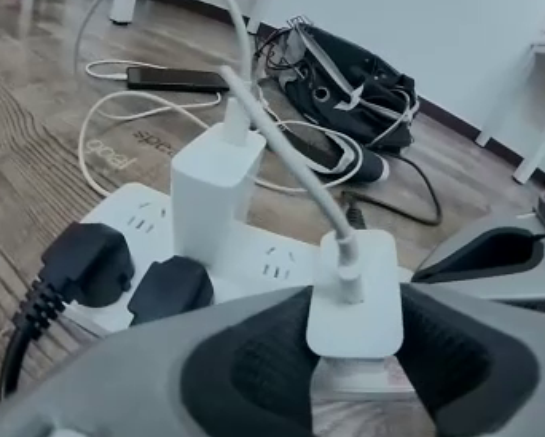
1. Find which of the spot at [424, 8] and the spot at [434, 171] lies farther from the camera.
spot at [424, 8]
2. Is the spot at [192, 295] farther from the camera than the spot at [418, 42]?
No.
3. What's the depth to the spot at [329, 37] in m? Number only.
0.550
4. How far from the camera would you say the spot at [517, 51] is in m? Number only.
0.669
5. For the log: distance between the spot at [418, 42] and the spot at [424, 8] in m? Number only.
0.198
